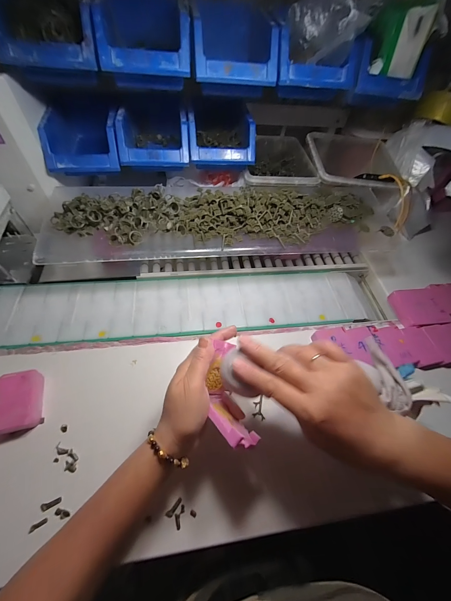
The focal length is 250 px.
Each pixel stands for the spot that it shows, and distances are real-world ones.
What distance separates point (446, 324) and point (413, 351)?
4.06 inches

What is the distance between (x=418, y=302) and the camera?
47.4cm

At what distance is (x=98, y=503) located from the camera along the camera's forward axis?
22.8cm

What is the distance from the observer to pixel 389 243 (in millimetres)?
521

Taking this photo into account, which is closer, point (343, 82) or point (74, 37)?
point (74, 37)

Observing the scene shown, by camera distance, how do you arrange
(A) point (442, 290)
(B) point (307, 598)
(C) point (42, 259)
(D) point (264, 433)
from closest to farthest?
1. (B) point (307, 598)
2. (D) point (264, 433)
3. (C) point (42, 259)
4. (A) point (442, 290)

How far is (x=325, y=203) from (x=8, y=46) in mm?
510

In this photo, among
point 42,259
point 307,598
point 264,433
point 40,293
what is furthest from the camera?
point 40,293

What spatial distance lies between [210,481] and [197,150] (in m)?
0.526

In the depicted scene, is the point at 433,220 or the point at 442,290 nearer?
the point at 442,290

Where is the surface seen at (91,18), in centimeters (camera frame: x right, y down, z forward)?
(-17.4, -36.6, 31.8)

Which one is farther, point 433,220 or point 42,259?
point 433,220

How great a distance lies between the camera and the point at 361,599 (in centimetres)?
20.9

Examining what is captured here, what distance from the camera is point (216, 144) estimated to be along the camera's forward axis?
1.711 ft

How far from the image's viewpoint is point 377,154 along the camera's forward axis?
1.896ft

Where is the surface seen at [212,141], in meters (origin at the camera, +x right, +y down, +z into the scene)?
(-0.027, -0.337, 0.520)

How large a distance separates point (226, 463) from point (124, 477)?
0.135 m

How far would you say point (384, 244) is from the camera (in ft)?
1.727

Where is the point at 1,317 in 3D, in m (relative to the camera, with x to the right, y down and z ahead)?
(-0.365, 0.028, 0.399)

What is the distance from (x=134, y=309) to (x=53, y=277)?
26.1 cm

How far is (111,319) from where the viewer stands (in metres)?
0.413

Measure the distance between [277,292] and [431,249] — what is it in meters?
0.555

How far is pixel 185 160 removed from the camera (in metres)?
0.453
